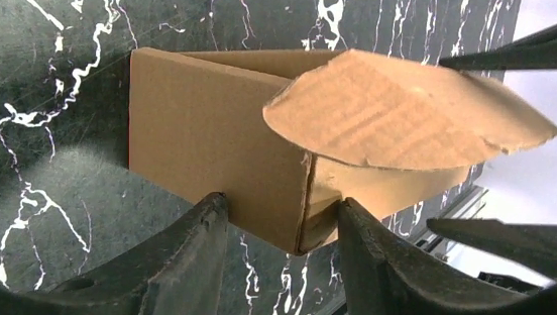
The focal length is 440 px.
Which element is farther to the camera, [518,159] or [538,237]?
[518,159]

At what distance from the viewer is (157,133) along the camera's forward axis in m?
0.167

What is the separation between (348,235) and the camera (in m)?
0.117

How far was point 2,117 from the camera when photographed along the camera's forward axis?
144 mm

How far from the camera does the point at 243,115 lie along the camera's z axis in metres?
0.135

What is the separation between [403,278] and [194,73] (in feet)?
0.323

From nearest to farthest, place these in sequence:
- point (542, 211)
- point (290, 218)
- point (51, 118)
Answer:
point (290, 218)
point (51, 118)
point (542, 211)

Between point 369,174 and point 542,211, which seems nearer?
point 369,174

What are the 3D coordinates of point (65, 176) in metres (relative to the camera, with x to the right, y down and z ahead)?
(-0.080, 0.007, 0.165)

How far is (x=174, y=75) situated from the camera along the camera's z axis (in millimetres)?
154

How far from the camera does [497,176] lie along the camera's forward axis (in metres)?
0.731

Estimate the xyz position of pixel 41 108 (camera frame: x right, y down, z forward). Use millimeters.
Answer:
(-82, -17, 152)

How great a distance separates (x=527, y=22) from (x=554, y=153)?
206 mm

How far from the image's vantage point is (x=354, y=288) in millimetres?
106

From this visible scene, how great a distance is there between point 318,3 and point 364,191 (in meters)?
0.145

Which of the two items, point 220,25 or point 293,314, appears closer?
point 220,25

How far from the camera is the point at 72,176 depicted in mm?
168

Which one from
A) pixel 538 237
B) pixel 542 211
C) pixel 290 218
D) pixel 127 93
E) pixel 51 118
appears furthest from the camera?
pixel 542 211

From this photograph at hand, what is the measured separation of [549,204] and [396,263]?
732mm

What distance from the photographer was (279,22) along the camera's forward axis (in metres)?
0.234

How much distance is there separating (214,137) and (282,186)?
0.031 m

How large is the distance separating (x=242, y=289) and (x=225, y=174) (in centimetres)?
15.1

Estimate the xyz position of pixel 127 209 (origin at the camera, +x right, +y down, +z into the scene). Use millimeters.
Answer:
(-66, 23, 192)
